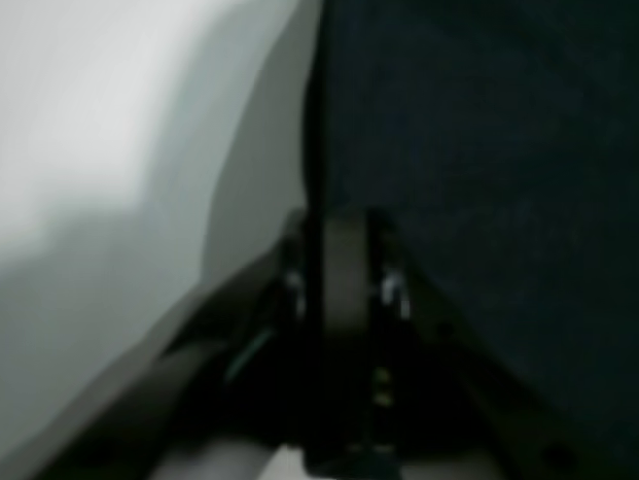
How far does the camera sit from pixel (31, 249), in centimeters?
12.7 cm.
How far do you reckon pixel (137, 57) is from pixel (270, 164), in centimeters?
4.1 cm.
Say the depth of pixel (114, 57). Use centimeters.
13.5 cm.
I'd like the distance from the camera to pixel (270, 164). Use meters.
0.139 m.
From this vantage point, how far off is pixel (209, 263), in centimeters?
13.3 cm.
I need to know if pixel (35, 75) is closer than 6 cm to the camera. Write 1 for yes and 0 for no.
0
